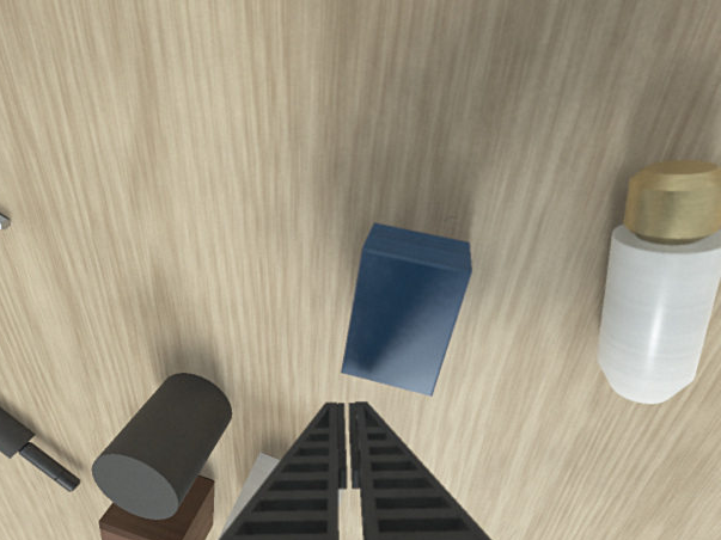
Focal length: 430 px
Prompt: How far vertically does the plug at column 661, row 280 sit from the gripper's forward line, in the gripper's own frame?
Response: 1.6 inches up

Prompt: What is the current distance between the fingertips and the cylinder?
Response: about 2.4 inches

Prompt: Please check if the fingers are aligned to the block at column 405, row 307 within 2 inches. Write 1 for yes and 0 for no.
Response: 1

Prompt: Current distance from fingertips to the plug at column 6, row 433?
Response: about 6.7 inches

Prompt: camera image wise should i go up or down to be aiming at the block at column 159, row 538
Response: down

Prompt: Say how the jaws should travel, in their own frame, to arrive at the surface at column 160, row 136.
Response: 1.9 inches left, 2.5 inches up, 1.3 inches forward

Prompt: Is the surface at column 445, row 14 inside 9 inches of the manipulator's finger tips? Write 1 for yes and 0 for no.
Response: 1

